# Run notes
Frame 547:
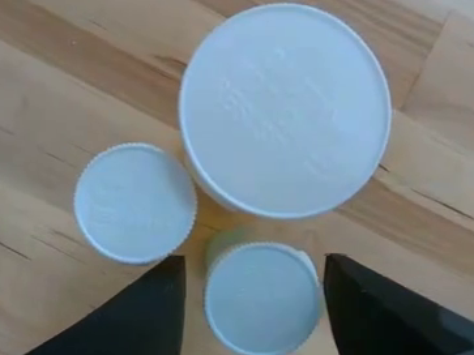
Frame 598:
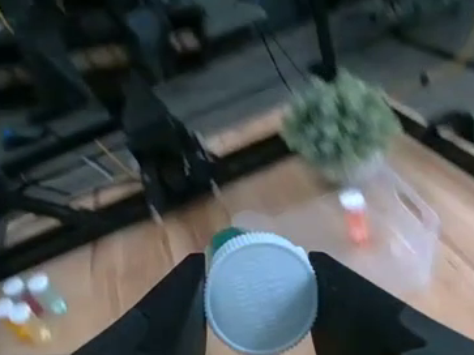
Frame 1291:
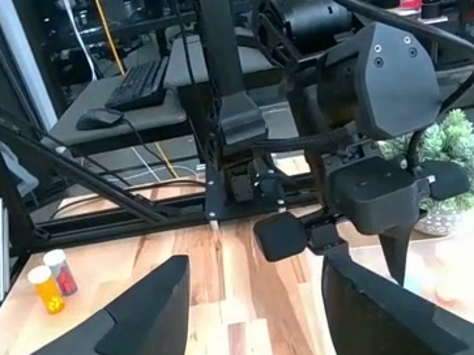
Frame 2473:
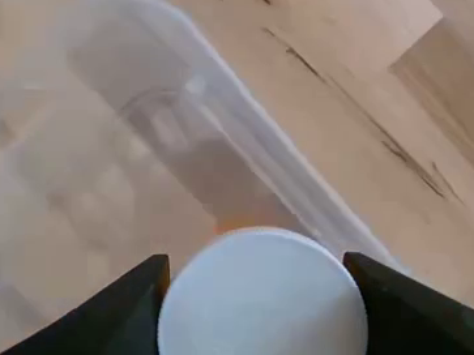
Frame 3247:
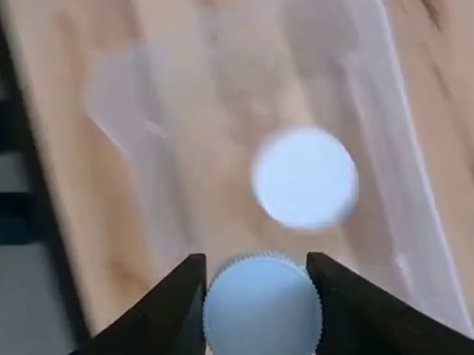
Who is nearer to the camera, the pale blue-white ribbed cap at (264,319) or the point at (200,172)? pale blue-white ribbed cap at (264,319)
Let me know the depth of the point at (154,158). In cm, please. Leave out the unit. 29.2
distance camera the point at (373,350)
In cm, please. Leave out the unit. 6.6
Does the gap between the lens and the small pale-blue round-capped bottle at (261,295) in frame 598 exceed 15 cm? no
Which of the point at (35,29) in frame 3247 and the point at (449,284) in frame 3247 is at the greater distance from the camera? point at (35,29) in frame 3247
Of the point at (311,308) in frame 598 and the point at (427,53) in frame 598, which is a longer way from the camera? point at (427,53) in frame 598
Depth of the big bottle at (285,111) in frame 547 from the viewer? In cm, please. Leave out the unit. 8.9
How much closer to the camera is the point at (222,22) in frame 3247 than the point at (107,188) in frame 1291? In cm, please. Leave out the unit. 35.2
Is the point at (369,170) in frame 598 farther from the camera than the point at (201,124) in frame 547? yes
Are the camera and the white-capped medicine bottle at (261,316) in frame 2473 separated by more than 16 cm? no
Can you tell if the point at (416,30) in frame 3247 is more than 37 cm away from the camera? no
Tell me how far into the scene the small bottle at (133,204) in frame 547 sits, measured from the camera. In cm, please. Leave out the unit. 9.0
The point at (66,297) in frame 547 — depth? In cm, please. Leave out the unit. 14.6
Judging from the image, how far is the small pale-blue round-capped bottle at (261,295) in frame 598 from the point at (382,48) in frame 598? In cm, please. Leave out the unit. 319.3
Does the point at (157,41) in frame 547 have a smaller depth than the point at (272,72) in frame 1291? yes
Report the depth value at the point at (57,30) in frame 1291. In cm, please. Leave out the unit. 337.0
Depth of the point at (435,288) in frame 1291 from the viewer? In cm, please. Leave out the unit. 45.8
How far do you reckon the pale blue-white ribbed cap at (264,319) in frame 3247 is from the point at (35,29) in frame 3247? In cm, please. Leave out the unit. 31.0
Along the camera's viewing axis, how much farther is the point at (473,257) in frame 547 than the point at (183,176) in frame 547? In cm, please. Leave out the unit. 6.9
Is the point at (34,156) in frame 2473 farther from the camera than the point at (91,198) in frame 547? yes
